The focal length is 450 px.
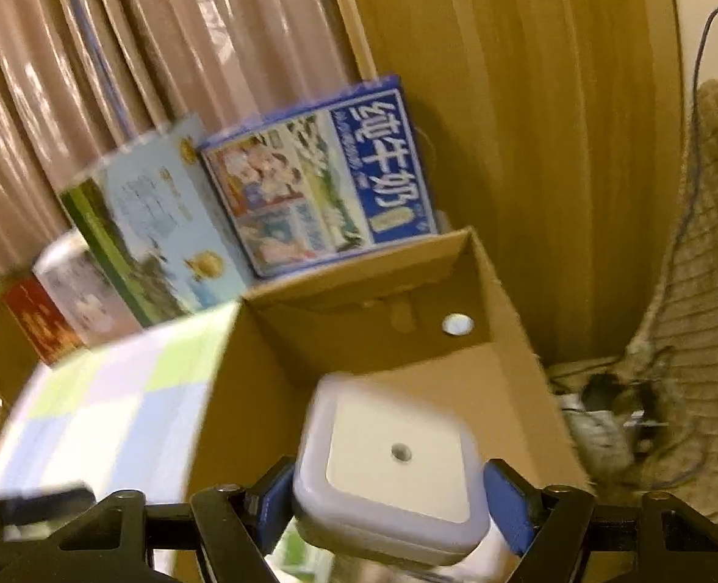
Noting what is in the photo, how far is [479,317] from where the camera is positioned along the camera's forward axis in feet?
1.361

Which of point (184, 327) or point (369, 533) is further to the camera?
point (184, 327)

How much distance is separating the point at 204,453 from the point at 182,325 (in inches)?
16.94

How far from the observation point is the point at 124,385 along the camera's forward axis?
1.926 feet

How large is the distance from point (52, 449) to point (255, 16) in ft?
4.236

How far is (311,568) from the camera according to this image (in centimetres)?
21.8

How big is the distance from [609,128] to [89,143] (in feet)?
5.136

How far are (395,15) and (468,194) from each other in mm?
298

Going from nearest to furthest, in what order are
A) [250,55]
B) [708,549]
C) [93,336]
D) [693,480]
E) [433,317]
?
[708,549]
[433,317]
[693,480]
[93,336]
[250,55]

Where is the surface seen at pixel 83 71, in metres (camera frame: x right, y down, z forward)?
(-0.933, -0.784, 1.222)

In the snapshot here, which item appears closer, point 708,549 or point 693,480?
point 708,549

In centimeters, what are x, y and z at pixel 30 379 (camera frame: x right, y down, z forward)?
(-108.7, 24.0, 119.9)

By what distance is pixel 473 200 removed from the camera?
2.288 feet

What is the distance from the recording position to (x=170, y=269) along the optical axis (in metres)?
0.624

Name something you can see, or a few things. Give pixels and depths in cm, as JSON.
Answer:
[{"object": "box", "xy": [369, 326], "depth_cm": 41.5}]

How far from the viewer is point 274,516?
10.0 cm

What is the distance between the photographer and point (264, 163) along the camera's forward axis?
57.9 centimetres

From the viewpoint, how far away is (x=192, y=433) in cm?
46.6
